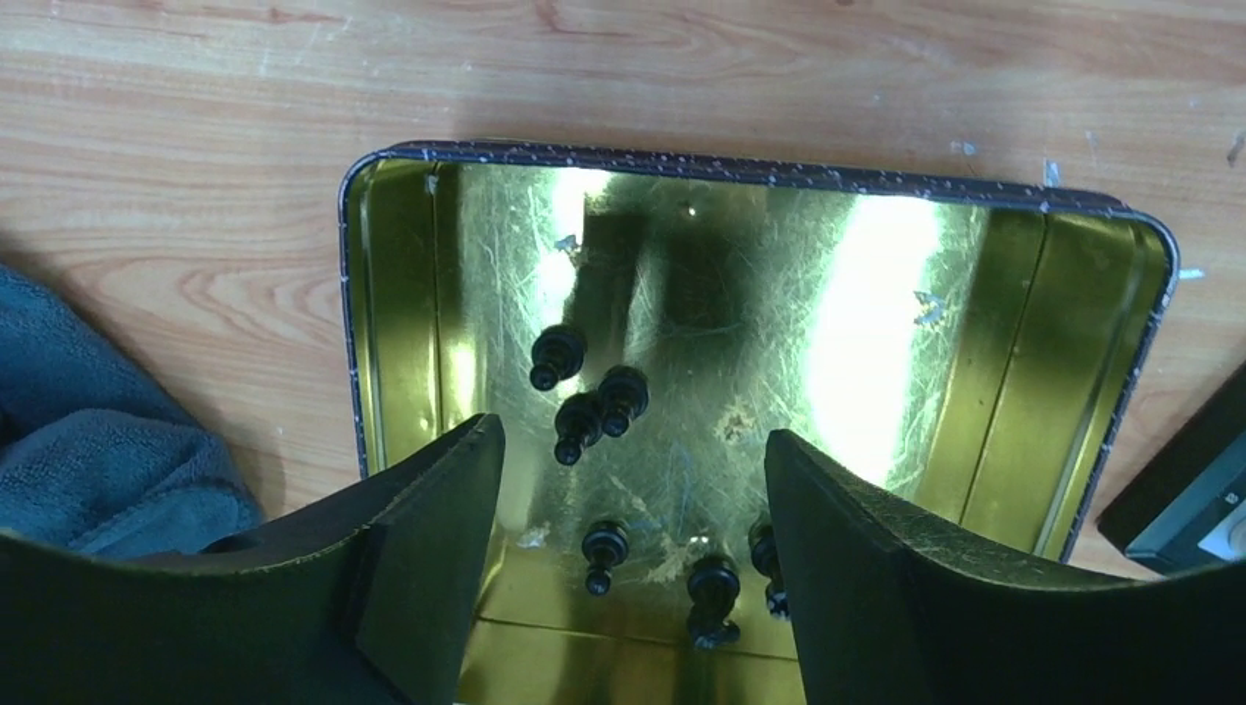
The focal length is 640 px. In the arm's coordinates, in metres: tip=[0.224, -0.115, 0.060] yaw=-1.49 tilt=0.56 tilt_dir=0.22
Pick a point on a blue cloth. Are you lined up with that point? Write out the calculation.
Blue cloth: pixel (122, 488)
Going straight down, the gripper lands at: (646, 373)
Gap right in the picture ≈ -0.164 m
Gap up in the picture ≈ -0.040 m
Picture right, in the arm's axes = (cos(yaw), sin(yaw)) = (cos(-1.49), sin(-1.49)) = (0.081, -0.997)
Picture up, in the arm's axes = (-sin(yaw), cos(yaw)) = (0.997, 0.081)
Move = gap right · picture right + gap up · picture up = -0.164 · (0.081, -0.997) + (-0.040) · (0.997, 0.081) = (-0.053, 0.160) m
New position = tip + move = (0.224, -0.115) + (-0.053, 0.160) = (0.171, 0.045) m
Length of the move = √((-0.053)² + 0.160²) = 0.169 m
Lined up (within 0.02 m)? 0.169 ≥ 0.02, so no
